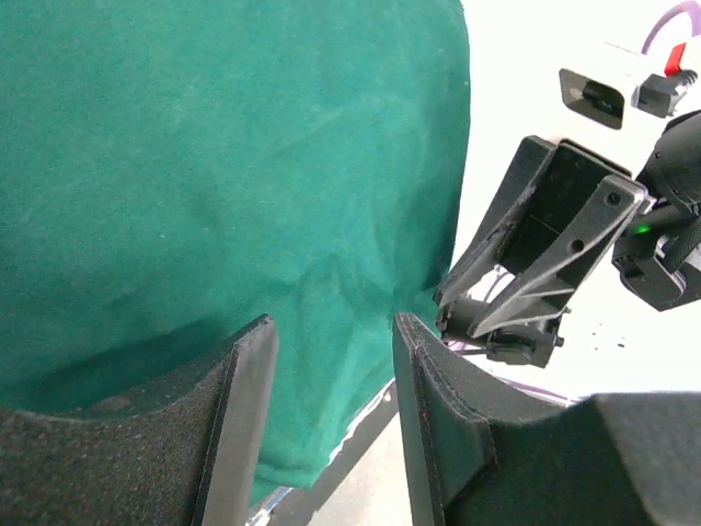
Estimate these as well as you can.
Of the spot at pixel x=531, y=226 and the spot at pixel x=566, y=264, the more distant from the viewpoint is the spot at pixel x=531, y=226.
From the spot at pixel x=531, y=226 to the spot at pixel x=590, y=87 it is 3.8 inches.
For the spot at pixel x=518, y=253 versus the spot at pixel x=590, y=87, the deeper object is the spot at pixel x=518, y=253.
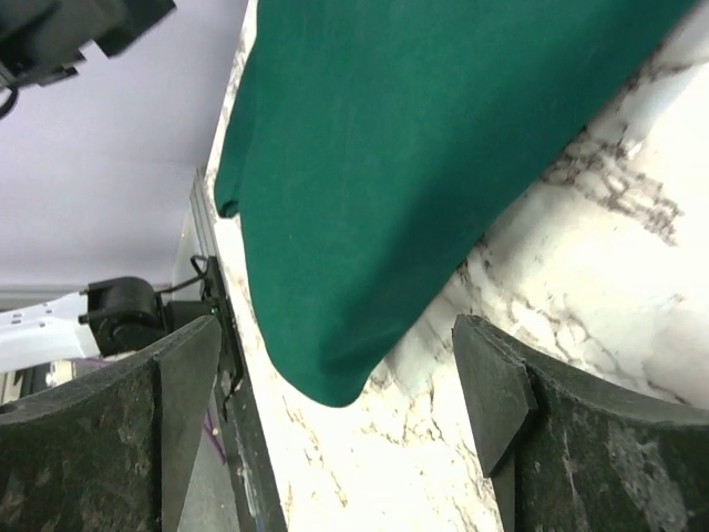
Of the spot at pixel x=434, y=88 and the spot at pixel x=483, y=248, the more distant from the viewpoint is the spot at pixel x=483, y=248.
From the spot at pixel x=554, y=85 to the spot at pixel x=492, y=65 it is 0.9 inches.
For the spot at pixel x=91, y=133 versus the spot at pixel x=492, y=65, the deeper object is the spot at pixel x=91, y=133.
